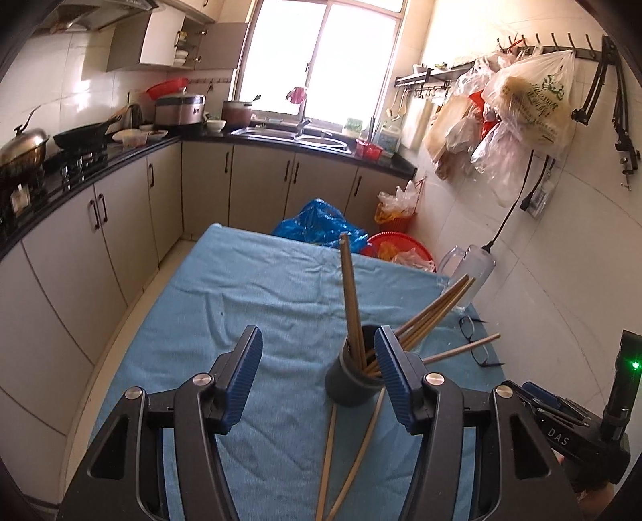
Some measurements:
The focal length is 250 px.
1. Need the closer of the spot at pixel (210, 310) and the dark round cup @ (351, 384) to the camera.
I'd say the dark round cup @ (351, 384).
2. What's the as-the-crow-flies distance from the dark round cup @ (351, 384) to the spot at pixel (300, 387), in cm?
Roughly 8.4 centimetres.
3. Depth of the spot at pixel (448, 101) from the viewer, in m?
Looks like 0.841 metres.
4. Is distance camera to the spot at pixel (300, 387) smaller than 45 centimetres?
Yes.
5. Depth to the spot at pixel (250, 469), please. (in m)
Estimated at 0.204 metres.
